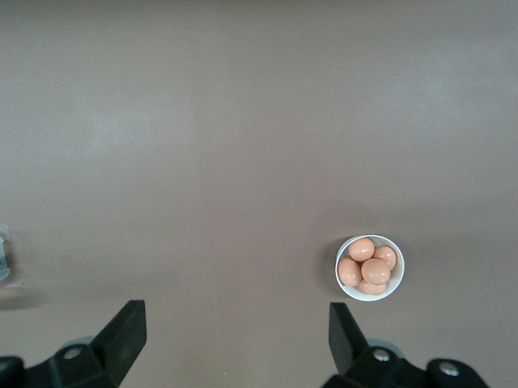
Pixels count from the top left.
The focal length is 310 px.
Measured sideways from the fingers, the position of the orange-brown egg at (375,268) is 200 mm right.
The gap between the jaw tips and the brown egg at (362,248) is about 405 mm.
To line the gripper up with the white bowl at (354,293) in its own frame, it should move 176 mm right and 152 mm down.
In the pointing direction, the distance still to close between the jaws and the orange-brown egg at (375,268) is 334 mm.
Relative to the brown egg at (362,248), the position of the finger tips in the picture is lower.
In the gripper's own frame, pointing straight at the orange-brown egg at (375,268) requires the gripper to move down.
